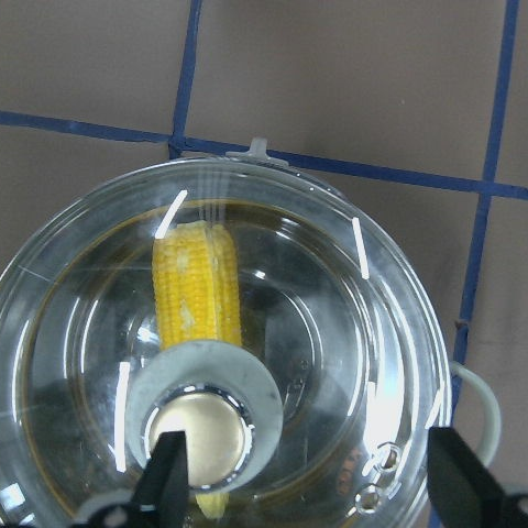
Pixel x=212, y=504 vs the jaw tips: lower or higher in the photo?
Pixel x=212, y=504 is lower in the photo.
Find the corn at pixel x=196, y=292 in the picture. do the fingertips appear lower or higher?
The fingertips are lower in the picture.
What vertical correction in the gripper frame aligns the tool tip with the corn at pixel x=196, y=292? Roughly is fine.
You'd move 3 cm up.
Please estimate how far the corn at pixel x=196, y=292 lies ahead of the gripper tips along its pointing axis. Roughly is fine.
13 cm or so.
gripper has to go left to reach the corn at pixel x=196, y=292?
Yep.
